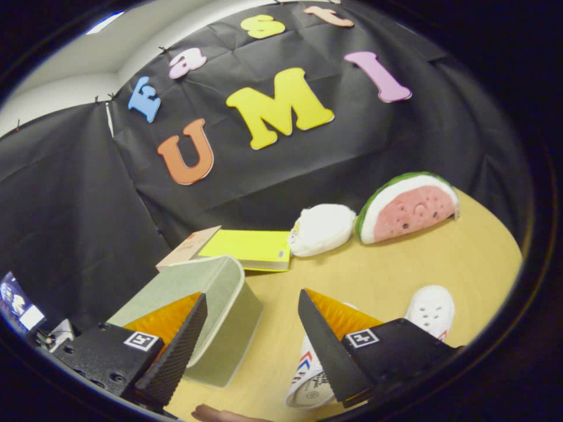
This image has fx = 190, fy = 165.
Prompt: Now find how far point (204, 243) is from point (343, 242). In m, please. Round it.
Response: about 0.40 m

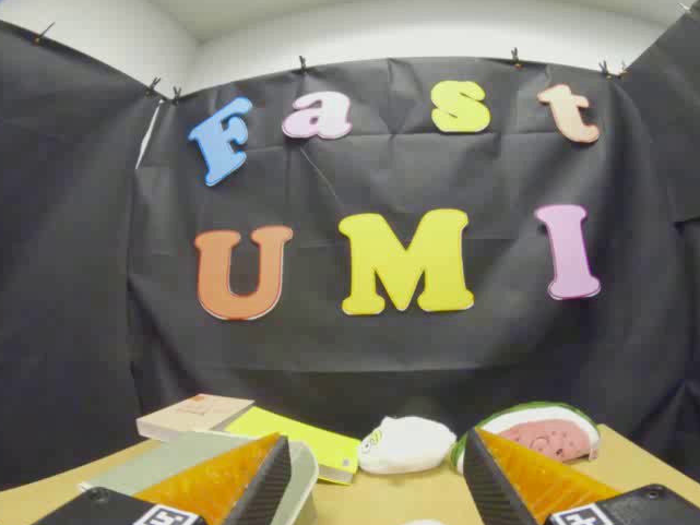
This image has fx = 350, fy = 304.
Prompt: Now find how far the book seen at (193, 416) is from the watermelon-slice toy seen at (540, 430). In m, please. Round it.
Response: about 0.66 m

